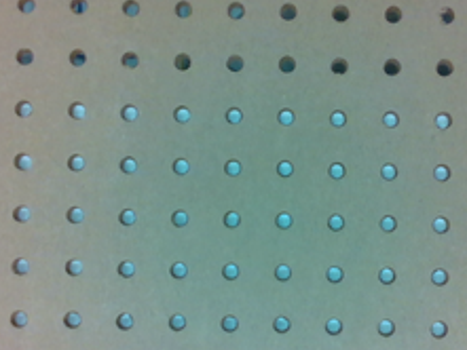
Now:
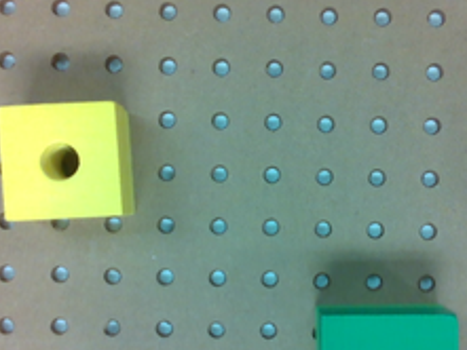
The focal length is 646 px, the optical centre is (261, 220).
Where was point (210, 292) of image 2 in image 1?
out of view
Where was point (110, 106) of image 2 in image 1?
out of view
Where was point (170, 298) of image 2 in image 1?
out of view
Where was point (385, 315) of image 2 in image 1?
out of view
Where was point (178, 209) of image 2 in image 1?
out of view
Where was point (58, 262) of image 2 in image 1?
out of view
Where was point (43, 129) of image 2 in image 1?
out of view
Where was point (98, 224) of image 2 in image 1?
out of view
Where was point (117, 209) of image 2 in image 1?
out of view
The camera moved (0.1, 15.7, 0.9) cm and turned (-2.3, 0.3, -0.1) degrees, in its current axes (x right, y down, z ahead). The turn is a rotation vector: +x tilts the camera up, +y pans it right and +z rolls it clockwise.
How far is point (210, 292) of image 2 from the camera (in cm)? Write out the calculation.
Match in image 1: out of view, so can't triangulate
Depth by eye ≈ 30.4 cm
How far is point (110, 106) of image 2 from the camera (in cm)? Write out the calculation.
Match in image 1: out of view, so can't triangulate
Depth by eye ≈ 27.0 cm
